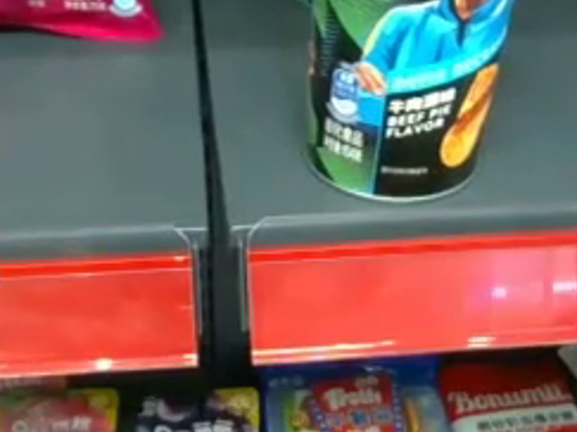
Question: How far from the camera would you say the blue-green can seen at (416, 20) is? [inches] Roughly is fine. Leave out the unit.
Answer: 10

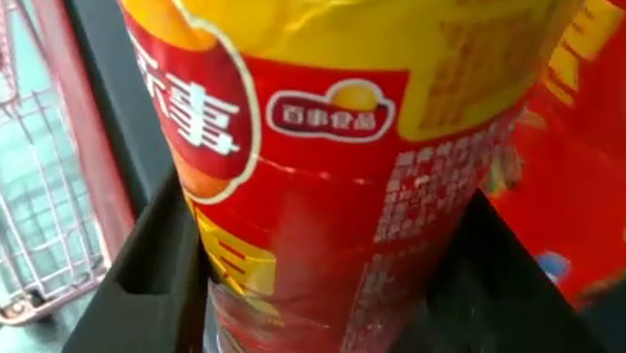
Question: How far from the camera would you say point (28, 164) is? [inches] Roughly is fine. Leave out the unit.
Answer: 51

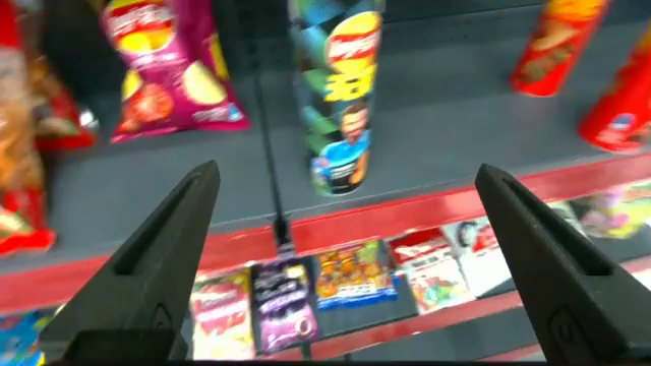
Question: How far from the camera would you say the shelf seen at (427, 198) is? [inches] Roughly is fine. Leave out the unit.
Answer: 14

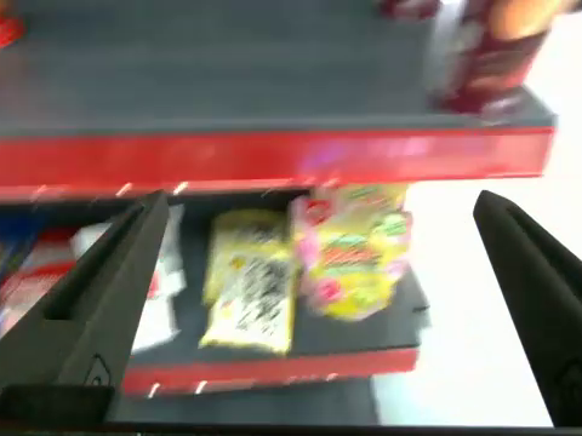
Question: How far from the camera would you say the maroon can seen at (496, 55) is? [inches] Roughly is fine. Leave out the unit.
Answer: 10

